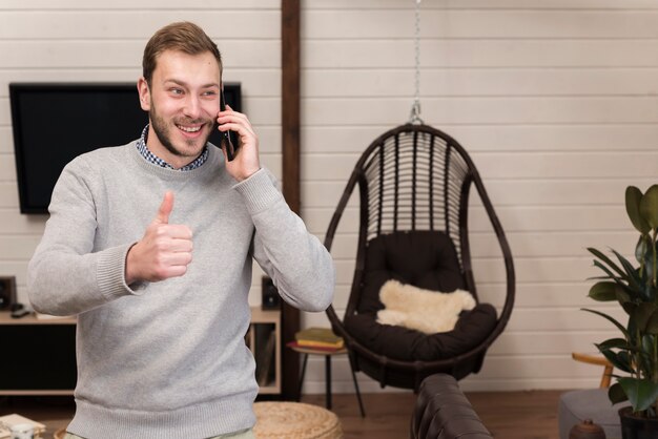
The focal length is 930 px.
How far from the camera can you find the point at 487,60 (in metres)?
4.94

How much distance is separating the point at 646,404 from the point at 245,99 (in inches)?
106

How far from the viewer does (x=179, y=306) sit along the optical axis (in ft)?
5.75

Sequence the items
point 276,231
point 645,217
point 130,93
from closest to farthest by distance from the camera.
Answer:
point 276,231
point 645,217
point 130,93

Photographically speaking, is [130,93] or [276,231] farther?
[130,93]

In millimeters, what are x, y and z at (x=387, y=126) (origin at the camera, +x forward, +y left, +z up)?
(4934, -308, 491)

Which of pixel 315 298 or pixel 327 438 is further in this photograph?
pixel 327 438

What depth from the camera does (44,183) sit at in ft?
15.8

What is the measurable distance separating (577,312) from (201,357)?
12.2 ft

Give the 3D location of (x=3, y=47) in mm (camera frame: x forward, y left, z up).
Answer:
(4836, 1684, 890)

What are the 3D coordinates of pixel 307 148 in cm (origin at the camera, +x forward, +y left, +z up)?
(494, 11, 38)

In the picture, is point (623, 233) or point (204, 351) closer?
point (204, 351)

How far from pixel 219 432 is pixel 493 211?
2819mm

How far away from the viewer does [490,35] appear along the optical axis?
4926 millimetres

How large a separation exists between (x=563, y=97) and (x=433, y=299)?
1441mm

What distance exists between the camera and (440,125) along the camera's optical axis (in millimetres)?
4965

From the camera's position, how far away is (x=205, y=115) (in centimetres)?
180

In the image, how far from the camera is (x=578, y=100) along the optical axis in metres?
5.00

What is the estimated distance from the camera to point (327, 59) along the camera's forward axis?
4.90 meters

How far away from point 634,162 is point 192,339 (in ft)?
12.6

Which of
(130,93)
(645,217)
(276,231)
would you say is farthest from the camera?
(130,93)

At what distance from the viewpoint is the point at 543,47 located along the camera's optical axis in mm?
4957

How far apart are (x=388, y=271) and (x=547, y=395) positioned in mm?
1216
